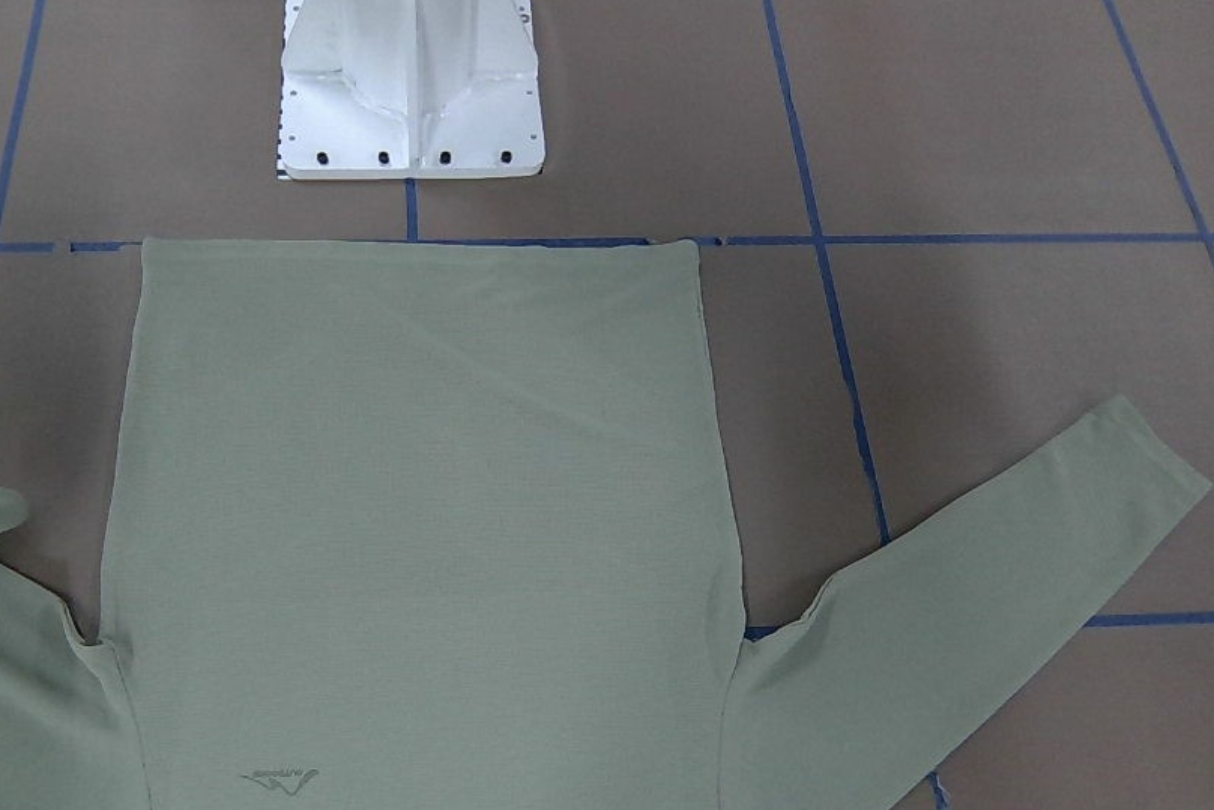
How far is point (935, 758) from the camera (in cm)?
80.9
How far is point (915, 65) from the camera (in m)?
1.128
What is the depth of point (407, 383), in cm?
92.8
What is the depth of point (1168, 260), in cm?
102.9
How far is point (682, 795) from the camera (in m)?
0.790
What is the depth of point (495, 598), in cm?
84.8
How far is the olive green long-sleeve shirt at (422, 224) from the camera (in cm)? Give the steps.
Edges: (141, 206), (703, 241)
Real size ≈ 54.4 cm
Size in the image = √((703 - 141)² + (241 - 206)²) = 563 px
Focal length ≈ 1040 px
Distance = focal length · real size / size in the image = 1040 · 54.4 / 563 = 100.5 cm
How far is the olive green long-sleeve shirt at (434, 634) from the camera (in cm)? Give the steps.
Edges: (121, 617), (748, 651)
Real size ≈ 50.1 cm
Size in the image = √((748 - 121)² + (651 - 617)²) = 628 px
Distance = focal length · real size / size in the image = 1040 · 50.1 / 628 = 83.0 cm
